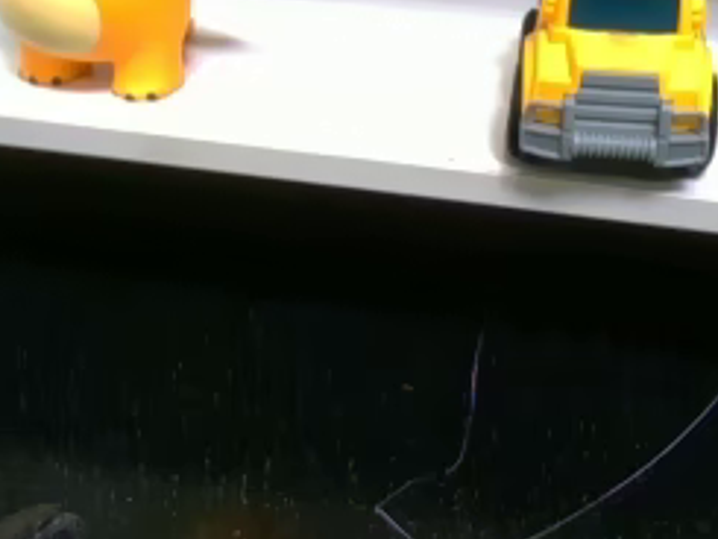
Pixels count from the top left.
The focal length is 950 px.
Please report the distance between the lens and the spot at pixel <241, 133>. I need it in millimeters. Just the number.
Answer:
325
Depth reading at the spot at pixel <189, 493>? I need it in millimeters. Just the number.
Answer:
319
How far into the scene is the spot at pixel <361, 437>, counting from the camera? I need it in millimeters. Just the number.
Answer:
336
